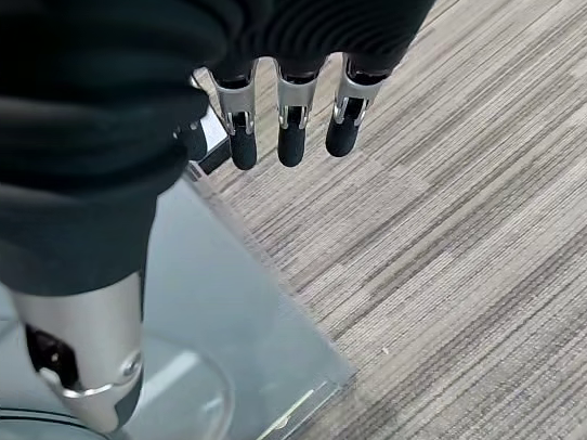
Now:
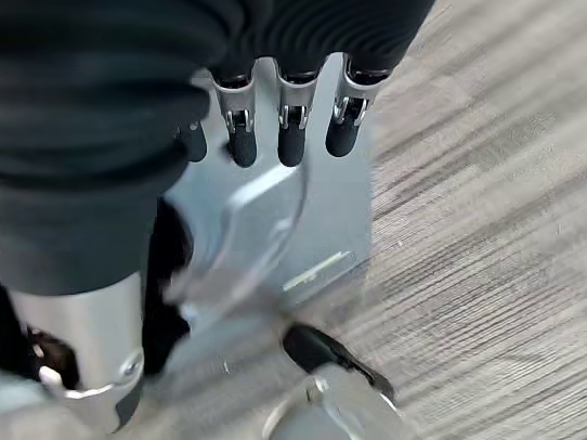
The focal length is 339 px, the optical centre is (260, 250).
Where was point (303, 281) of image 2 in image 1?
[277, 427]
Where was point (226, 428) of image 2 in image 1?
out of view
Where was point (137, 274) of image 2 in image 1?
on the gripper
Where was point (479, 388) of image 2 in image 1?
out of view
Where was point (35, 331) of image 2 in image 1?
on the gripper
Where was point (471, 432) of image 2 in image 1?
out of view
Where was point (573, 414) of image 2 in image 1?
out of view
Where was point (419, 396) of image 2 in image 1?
out of view
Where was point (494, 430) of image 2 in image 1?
out of view
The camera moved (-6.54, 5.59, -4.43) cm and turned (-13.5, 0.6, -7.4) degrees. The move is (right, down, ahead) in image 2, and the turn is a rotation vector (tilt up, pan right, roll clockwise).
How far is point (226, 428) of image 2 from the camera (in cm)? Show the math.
Same point in image 1: out of view, so can't triangulate
Depth by eye ≈ 53.4 cm
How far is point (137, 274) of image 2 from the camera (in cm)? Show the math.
Same point in image 1: it moves with the camera, so can't triangulate
Depth by eye ≈ 7.9 cm
